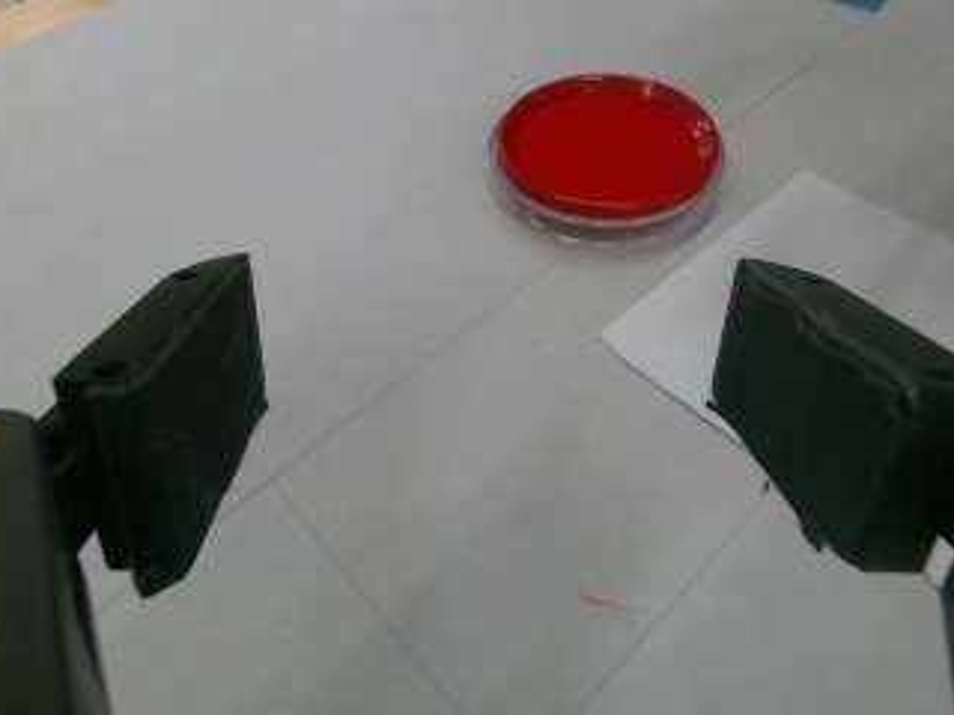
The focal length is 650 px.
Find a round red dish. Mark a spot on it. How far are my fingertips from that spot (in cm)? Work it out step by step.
Where the fingertips would meet: pixel (476, 329), depth ~ 10.8 cm
Round red dish: pixel (606, 147), depth ~ 22.4 cm
Forward = object depth - fingertip depth = 22.4 - 10.8 = 11.6 cm
Right of the fingertips ~ 5.0 cm
Down from the fingertips ~ -6.8 cm
Distance = sqrt(forward**2 + right**2 + down**2) = sqrt(11.6**2 + 5.0**2 + (-6.8)**2) = 14.3 cm
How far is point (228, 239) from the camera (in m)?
0.229
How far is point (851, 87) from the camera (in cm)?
25.4
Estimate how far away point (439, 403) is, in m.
0.183
